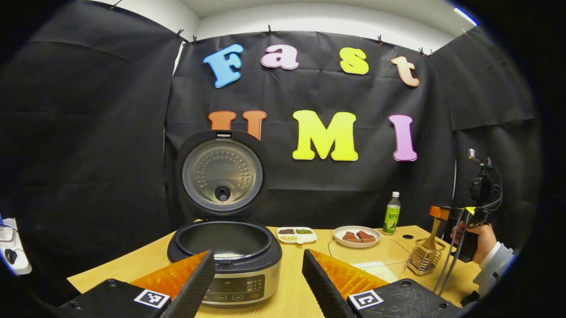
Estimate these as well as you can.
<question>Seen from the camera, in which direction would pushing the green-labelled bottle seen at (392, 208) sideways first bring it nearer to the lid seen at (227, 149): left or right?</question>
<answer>left</answer>
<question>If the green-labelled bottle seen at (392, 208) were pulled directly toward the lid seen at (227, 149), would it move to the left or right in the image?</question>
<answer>left</answer>
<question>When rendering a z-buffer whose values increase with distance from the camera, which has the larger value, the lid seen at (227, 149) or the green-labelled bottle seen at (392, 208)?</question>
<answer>the green-labelled bottle</answer>
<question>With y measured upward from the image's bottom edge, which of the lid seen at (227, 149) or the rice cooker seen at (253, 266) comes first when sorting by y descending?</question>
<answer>the lid</answer>
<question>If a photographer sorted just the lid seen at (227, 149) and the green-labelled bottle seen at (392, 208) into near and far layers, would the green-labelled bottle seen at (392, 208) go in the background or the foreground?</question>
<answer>the background</answer>
